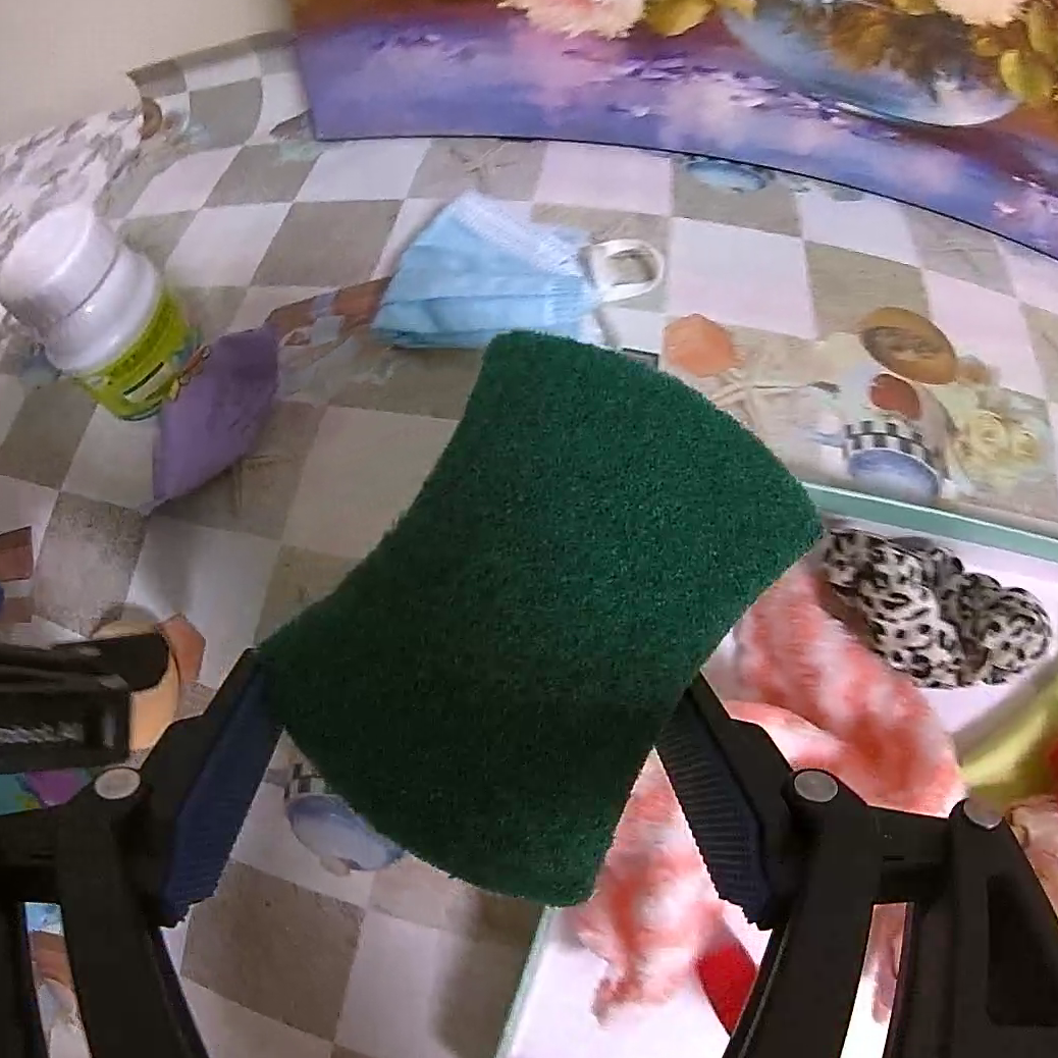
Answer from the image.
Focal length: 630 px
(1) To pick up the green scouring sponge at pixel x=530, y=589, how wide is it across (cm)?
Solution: roughly 5.7 cm
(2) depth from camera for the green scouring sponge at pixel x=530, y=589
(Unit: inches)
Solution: roughly 4.0 in
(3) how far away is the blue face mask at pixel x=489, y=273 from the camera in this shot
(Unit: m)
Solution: roughly 0.234 m
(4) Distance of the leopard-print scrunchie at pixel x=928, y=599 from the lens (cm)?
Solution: roughly 13.8 cm
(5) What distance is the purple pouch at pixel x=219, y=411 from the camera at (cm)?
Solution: roughly 22.6 cm
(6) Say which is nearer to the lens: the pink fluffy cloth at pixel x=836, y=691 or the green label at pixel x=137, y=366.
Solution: the pink fluffy cloth
